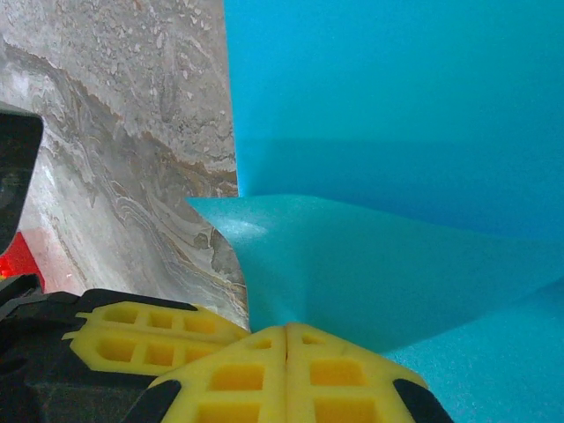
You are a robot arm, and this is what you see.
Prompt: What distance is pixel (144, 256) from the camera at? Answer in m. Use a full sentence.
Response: Pixel (144, 256) has a depth from the camera of 0.168 m.

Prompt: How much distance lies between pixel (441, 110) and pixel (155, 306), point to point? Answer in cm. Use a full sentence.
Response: Pixel (441, 110) and pixel (155, 306) sit about 10.8 cm from each other.

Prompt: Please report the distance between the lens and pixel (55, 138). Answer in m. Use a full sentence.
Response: Pixel (55, 138) appears at a camera distance of 0.213 m.

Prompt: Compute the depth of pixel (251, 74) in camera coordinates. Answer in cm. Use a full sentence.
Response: Pixel (251, 74) has a depth from the camera of 9.7 cm.

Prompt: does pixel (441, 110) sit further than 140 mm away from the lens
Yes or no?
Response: No

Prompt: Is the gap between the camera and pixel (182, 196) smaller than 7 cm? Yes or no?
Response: No

